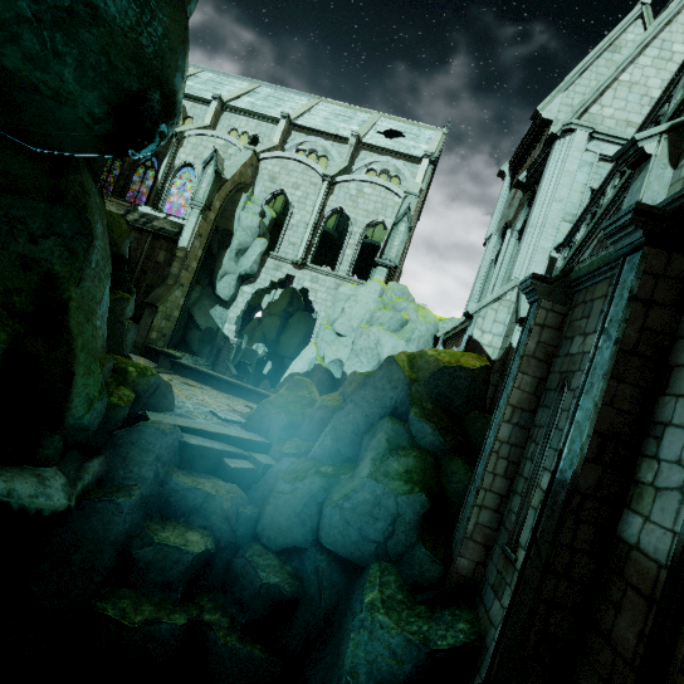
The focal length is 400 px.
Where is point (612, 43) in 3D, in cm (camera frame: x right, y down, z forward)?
(1115, -1231, 1715)

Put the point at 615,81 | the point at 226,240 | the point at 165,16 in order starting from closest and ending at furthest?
the point at 165,16 < the point at 615,81 < the point at 226,240

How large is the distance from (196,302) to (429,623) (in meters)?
23.6

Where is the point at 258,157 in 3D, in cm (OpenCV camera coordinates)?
(-604, -1319, 2889)

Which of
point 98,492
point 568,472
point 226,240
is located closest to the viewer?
point 568,472

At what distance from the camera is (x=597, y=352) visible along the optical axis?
5.19m

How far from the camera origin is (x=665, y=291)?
4804 millimetres

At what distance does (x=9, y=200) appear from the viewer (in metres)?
6.82

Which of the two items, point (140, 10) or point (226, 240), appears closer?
point (140, 10)

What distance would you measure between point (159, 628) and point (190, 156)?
1184 inches

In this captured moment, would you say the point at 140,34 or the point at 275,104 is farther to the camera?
the point at 275,104

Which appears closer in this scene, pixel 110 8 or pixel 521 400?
pixel 110 8

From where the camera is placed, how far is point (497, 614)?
6.51m

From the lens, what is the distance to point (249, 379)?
128 ft

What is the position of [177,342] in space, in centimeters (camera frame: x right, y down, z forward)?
(-1105, 6, 2668)

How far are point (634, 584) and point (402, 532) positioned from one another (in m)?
4.75

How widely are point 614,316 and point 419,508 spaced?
5.19 meters

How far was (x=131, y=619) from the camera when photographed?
753cm

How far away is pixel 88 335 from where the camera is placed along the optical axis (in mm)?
7987

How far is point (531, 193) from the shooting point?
15.7 metres

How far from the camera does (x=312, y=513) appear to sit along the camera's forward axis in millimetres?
9163

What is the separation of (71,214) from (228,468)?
6.82m

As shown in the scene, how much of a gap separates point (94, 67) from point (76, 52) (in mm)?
285
